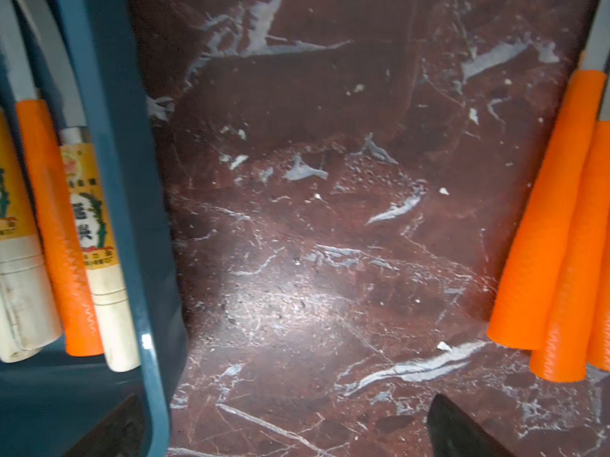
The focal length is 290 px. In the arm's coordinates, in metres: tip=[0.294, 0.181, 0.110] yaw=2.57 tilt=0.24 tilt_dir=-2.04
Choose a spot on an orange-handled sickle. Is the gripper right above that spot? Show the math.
Orange-handled sickle: pixel (540, 242)
Where the gripper would land: (290, 292)
Gap right in the picture ≈ 0.140 m
Gap up in the picture ≈ 0.038 m
Picture right, in the arm's axes = (cos(yaw), sin(yaw)) = (cos(2.57), sin(2.57)) = (-0.841, 0.541)
Picture up, in the arm's axes = (-sin(yaw), cos(yaw)) = (-0.541, -0.841)
Move = gap right · picture right + gap up · picture up = 0.140 · (-0.841, 0.541) + 0.038 · (-0.541, -0.841) = (-0.138, 0.044) m
Target = tip + move = (0.294, 0.181) + (-0.138, 0.044) = (0.156, 0.225) m
Distance to move = √((-0.138)² + 0.044²) = 0.145 m
Lined up (within 0.02 m)? 0.145 ≥ 0.02, so no
